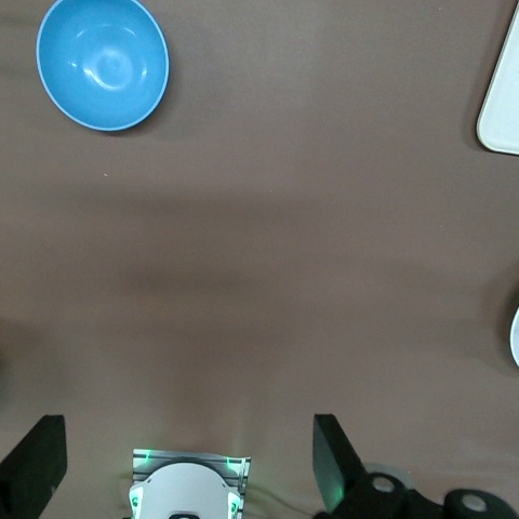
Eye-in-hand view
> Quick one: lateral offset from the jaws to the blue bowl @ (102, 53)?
Left by 11.8 centimetres
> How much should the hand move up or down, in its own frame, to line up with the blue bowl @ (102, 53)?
Up by 26.8 centimetres
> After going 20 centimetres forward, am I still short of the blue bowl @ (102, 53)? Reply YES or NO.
YES
